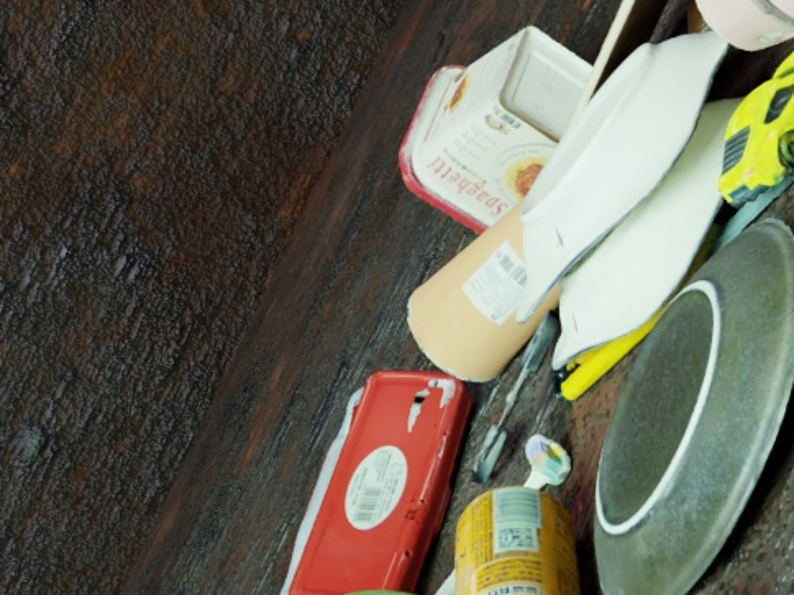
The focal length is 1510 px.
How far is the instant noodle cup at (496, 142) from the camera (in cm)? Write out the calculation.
Endpoints: (545, 32), (429, 204)
Actual span ~ 14.6 cm
Apparent span = sqrt((545 - 429)**2 + (204 - 32)**2) = 207 px
Distance from the camera = focal length * actual span / apparent span = 1510 * 14.6 / 207 = 106.5 cm
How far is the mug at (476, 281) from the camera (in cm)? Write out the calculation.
Endpoints: (519, 200), (463, 380)
Actual span ~ 11.9 cm
Apparent span = sqrt((519 - 463)**2 + (380 - 200)**2) = 189 px
Distance from the camera = focal length * actual span / apparent span = 1510 * 11.9 / 189 = 95.1 cm
